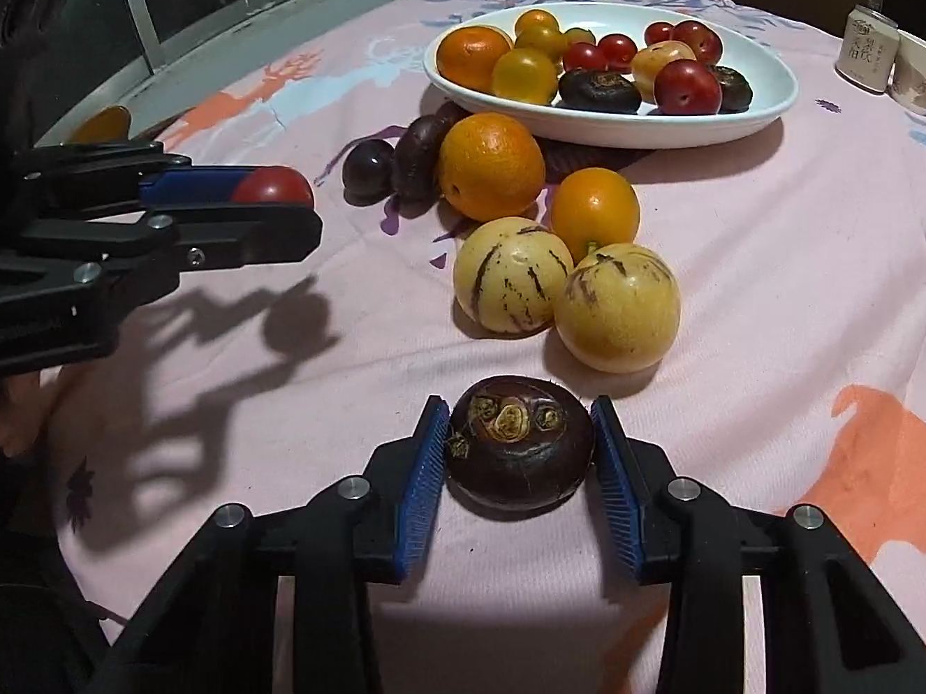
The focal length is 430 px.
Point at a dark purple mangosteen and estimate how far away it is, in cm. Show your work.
Position in the image: (521, 456)
Edge pixels: (449, 434), (590, 456)
Span in the image = √((590 − 449)² + (456 − 434)²) = 143 px
Actual span ≈ 3.7 cm
Depth = focal length × actual span ÷ span in the image = 430 × 3.7 ÷ 143 = 11.1 cm
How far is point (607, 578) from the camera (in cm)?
9.4
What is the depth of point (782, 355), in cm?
13.5
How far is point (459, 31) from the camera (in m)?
0.228
